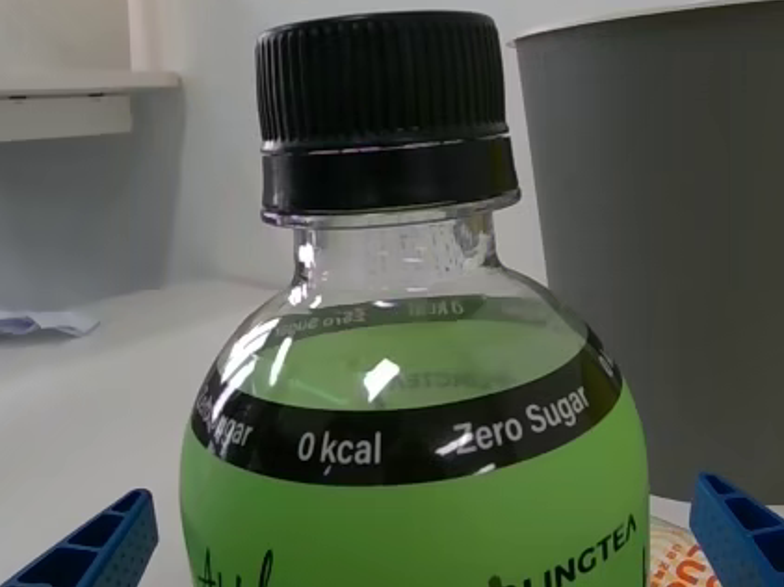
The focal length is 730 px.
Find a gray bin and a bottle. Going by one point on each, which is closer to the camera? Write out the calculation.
Gray bin: at (716, 208), depth ≈ 30.8 cm
Bottle: at (417, 535), depth ≈ 7.2 cm
Depths: 7.2 < 30.8
Closer to the camera: bottle
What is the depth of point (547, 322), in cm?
8.9
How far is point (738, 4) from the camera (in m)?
0.276
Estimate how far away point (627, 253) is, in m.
0.333
